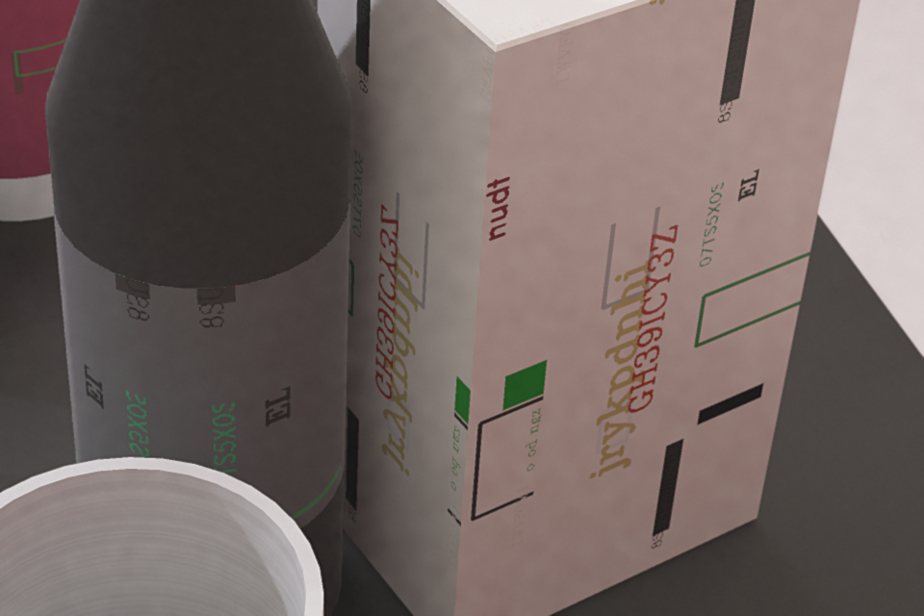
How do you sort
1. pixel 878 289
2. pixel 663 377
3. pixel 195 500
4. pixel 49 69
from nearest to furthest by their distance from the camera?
pixel 195 500 < pixel 663 377 < pixel 49 69 < pixel 878 289

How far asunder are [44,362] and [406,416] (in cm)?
13.7

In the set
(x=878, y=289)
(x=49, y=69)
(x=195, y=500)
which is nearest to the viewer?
(x=195, y=500)

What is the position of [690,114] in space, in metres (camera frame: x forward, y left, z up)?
(0.430, -0.046, 0.039)

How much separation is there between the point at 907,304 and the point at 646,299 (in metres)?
1.67

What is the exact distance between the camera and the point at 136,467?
40.0cm

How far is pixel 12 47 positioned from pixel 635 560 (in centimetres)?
21.6

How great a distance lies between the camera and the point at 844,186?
2.23 meters

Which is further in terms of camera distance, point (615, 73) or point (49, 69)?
point (49, 69)

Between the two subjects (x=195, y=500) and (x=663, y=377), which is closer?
(x=195, y=500)

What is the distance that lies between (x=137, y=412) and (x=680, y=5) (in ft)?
0.45

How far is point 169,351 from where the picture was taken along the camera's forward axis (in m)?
0.43

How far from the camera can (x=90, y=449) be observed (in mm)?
460

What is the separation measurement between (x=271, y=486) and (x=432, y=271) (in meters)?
0.06

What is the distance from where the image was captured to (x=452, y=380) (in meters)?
0.45

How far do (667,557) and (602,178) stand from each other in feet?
0.43

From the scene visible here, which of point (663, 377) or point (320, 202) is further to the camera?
point (663, 377)

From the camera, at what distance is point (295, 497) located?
465mm

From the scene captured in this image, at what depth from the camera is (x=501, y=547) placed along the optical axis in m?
0.48

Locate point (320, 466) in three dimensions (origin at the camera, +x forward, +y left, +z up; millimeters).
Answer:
(467, 31, -34)

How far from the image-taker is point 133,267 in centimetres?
41.6

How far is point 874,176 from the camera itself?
2241 mm

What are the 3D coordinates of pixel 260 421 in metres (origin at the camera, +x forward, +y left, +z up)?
(0.444, 0.042, -0.023)
